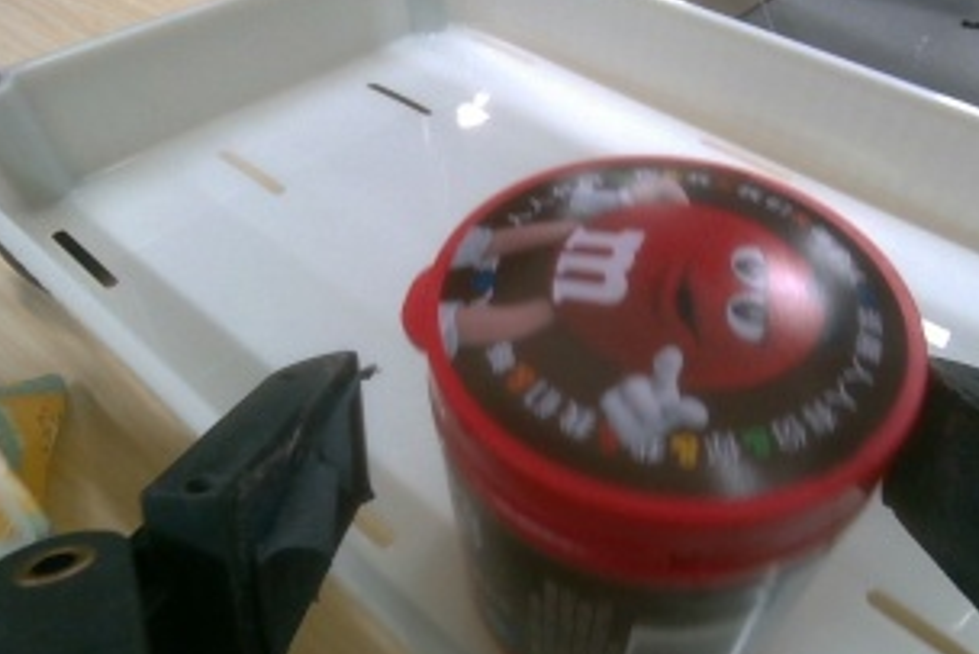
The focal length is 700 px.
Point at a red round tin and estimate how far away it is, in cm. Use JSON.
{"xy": [681, 439], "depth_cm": 8.1}
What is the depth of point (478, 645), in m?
0.14
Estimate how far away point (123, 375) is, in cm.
22.0
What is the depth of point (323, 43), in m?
0.27
